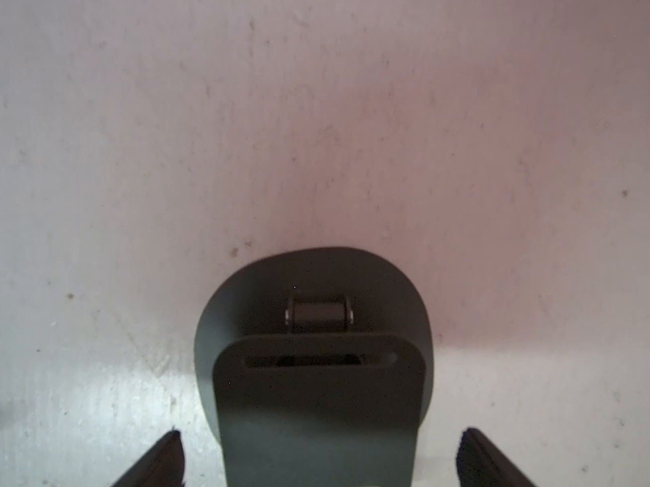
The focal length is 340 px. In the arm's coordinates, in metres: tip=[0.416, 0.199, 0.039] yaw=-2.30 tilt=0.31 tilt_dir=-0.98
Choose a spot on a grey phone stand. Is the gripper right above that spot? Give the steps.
Grey phone stand: pixel (318, 399)
Going straight down, the gripper lands at: (327, 446)
Error right in the picture ~ -0.003 m
Error up in the picture ~ 0.015 m
Picture right, in the arm's axes = (cos(yaw), sin(yaw)) = (cos(-2.30), sin(-2.30)) = (-0.666, -0.746)
Picture up, in the arm's axes = (-sin(yaw), cos(yaw)) = (0.746, -0.666)
Move = error right * picture right + error up * picture up = -0.003 * (-0.666, -0.746) + 0.015 * (0.746, -0.666) = (0.013, -0.008) m
Goal = tip + move = (0.416, 0.199) + (0.013, -0.008) = (0.429, 0.191) m
Distance to move = sqrt(0.013**2 + (-0.008)**2) = 0.015 m
Lined up (within 0.02 m)? 0.015 < 0.02, so yes
